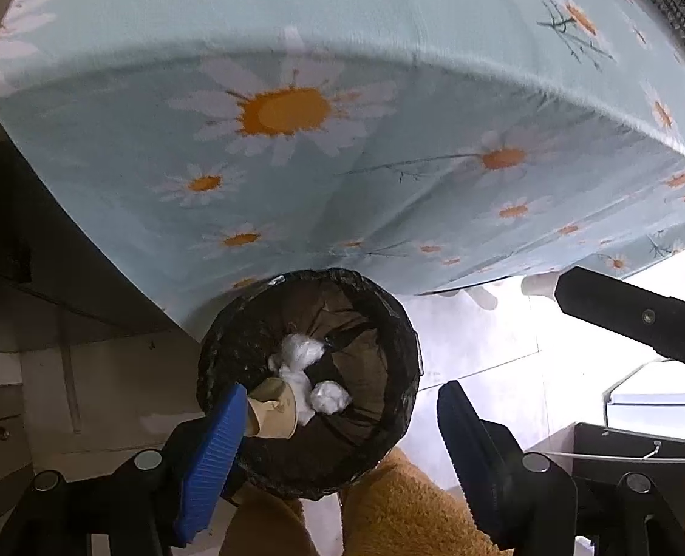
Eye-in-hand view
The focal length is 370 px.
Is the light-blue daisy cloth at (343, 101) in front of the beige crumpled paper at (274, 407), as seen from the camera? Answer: Yes.
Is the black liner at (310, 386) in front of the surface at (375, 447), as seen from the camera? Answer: No.
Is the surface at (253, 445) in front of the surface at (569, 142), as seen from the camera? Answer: No.
